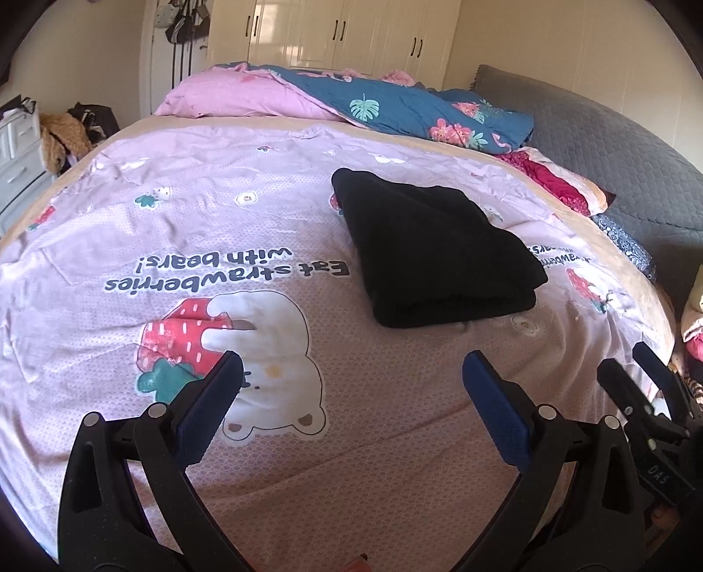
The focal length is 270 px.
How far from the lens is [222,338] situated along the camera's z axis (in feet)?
0.655

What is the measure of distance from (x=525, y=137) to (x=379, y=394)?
1.591m

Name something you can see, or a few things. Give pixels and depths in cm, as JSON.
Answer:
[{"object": "pale lilac bedsheet", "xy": [351, 462], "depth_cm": 14.1}, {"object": "lilac bear-print sheet", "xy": [308, 462], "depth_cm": 13.9}]

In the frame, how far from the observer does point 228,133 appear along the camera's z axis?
1.753 ft

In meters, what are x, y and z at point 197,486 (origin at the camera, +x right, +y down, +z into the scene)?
(-0.093, 0.123, 0.107)

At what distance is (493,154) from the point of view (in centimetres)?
107.5

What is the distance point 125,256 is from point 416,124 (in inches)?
40.65

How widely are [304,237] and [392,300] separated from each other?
15.2 centimetres

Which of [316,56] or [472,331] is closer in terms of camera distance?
[472,331]

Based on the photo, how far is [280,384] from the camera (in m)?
0.178

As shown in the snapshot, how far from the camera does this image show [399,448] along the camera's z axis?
0.152 meters

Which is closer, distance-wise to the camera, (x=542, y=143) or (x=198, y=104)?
(x=198, y=104)

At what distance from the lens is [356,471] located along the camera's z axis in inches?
5.39

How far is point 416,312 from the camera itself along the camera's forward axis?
235mm

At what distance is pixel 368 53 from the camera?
6.313 ft

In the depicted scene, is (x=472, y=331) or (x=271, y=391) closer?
(x=271, y=391)

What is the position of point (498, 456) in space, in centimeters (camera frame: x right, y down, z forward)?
(10.8, 12.9, 14.5)

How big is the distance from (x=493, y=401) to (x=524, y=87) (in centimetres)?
206.6
